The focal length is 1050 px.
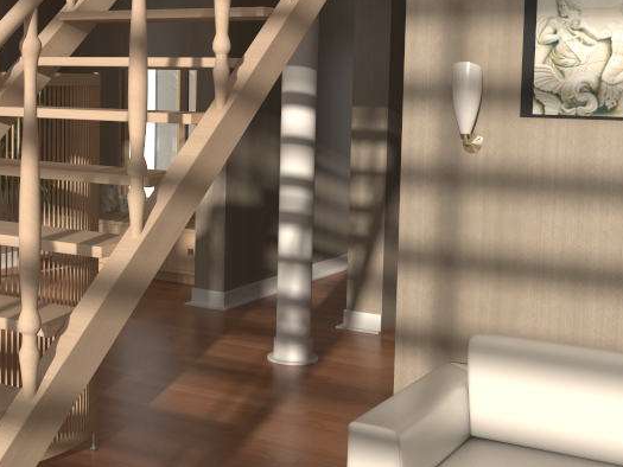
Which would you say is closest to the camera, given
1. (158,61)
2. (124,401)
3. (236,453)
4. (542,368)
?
(158,61)

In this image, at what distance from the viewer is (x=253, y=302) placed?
7.74m

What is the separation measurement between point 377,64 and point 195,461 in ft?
10.4

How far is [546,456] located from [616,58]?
1.44 metres

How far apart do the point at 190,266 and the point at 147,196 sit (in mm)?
1080

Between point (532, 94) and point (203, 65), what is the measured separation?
1.42 metres

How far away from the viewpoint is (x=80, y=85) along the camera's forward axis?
4.14 metres

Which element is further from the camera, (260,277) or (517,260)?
(260,277)

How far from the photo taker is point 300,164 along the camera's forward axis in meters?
6.00

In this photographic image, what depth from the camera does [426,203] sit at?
4.32 m

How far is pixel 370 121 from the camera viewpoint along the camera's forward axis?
6.83 meters

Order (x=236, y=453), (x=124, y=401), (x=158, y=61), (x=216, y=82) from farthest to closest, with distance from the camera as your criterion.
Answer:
(x=124, y=401), (x=236, y=453), (x=158, y=61), (x=216, y=82)

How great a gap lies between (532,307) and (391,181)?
283 cm

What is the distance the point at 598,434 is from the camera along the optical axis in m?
3.62

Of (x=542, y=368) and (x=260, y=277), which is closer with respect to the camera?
(x=542, y=368)

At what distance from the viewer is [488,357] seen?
381 centimetres

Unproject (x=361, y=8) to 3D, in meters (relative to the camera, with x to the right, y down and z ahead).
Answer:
(0.32, -1.45, 6.77)

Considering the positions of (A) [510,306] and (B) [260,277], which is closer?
(A) [510,306]

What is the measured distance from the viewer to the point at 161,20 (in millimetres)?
3712

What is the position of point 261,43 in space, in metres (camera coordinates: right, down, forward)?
(-0.16, -0.60, 3.30)

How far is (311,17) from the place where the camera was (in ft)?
11.6

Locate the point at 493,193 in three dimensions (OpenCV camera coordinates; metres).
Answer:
(0.70, -0.16, 4.19)

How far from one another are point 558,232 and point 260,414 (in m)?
1.84
